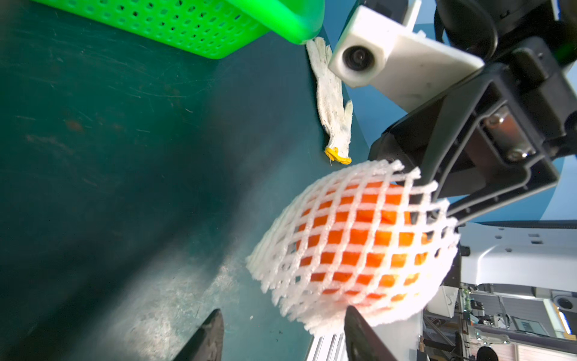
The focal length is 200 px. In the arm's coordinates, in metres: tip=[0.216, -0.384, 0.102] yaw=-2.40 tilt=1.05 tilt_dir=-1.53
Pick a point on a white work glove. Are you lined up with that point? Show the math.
White work glove: at (335, 115)
Spot straight below the gripper: (197, 286)
Offset right in the picture ≈ 0.206 m
Offset up in the picture ≈ 0.231 m
Picture right, in the arm's axes = (cos(yaw), sin(yaw)) = (cos(-2.40), sin(-2.40)) = (-0.737, -0.675)
Picture up, in the arm's axes = (-sin(yaw), cos(yaw)) = (0.675, -0.737)
Move = offset right * picture right + offset up * picture up = 0.206 * (-0.737, -0.675) + 0.231 * (0.675, -0.737) = (0.004, -0.309) m
Goal = tip + move = (0.216, -0.384) + (0.004, -0.309) = (0.220, -0.693) m
Distance to move = sqrt(0.004^2 + (-0.309)^2) = 0.309 m
Lined up (within 0.02 m)? 0.309 >= 0.02, so no
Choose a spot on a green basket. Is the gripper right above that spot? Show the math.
Green basket: at (209, 28)
Spot straight below the gripper: (197, 286)
Offset right in the picture ≈ -0.033 m (as if seen from straight overhead; perspective puts the point's pixel right of the landing spot)
Offset up in the picture ≈ 0.162 m
Picture right, in the arm's axes = (cos(yaw), sin(yaw)) = (cos(-2.40), sin(-2.40)) = (-0.737, -0.675)
Picture up, in the arm's axes = (-sin(yaw), cos(yaw)) = (0.675, -0.737)
Move = offset right * picture right + offset up * picture up = -0.033 * (-0.737, -0.675) + 0.162 * (0.675, -0.737) = (0.134, -0.097) m
Goal = tip + move = (0.216, -0.384) + (0.134, -0.097) = (0.350, -0.481) m
Distance to move = sqrt(0.134^2 + (-0.097)^2) = 0.165 m
Lined up (within 0.02 m)? 0.165 >= 0.02, so no
